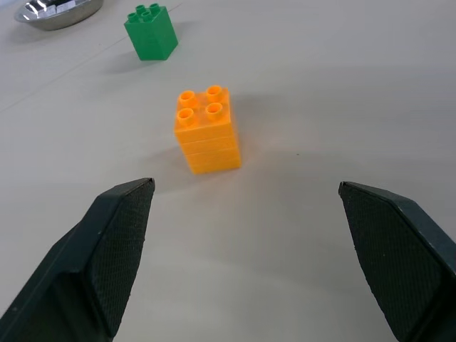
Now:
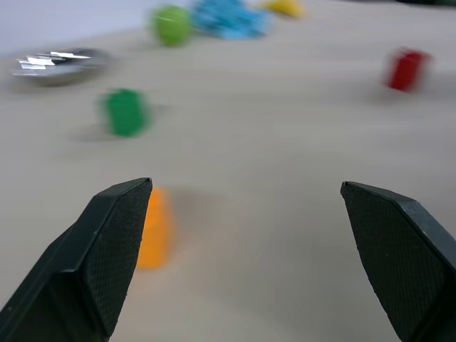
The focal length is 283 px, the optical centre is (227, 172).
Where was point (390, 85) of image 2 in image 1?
out of view
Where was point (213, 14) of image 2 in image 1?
out of view
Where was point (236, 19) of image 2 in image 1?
out of view
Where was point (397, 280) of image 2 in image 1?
on the gripper
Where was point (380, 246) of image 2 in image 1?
on the gripper
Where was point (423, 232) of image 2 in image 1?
on the gripper
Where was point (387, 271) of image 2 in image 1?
on the gripper
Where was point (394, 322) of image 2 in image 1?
on the gripper
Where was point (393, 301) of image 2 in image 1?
on the gripper
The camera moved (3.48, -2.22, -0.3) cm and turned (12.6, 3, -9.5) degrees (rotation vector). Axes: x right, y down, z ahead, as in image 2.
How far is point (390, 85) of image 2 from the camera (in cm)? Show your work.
Same point in image 1: out of view, so can't triangulate
Depth ≈ 35.5 cm
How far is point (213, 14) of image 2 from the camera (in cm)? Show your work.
Same point in image 1: out of view, so can't triangulate
Depth ≈ 57.5 cm
